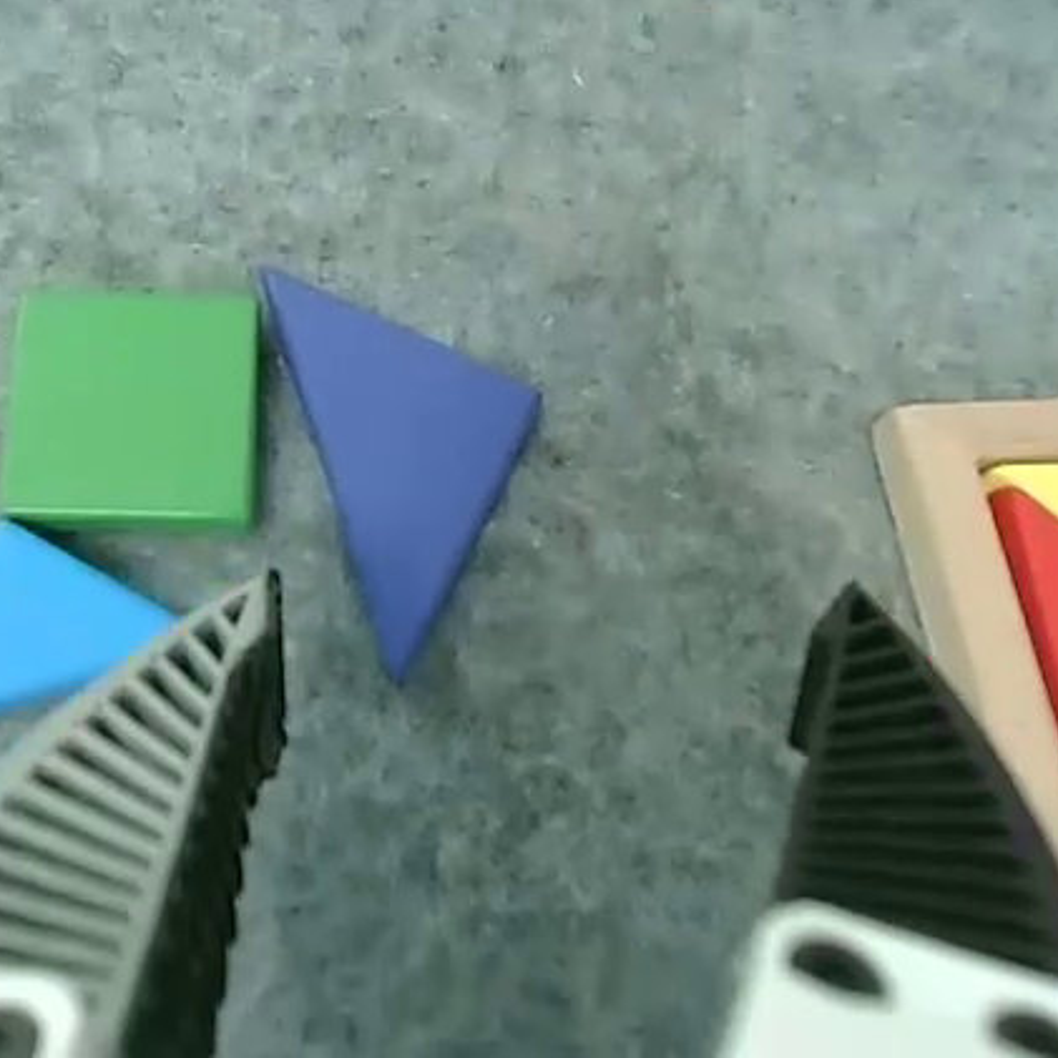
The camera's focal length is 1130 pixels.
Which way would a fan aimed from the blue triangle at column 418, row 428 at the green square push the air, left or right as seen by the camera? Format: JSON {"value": "left"}
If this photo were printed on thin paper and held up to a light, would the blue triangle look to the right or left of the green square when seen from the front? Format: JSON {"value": "right"}
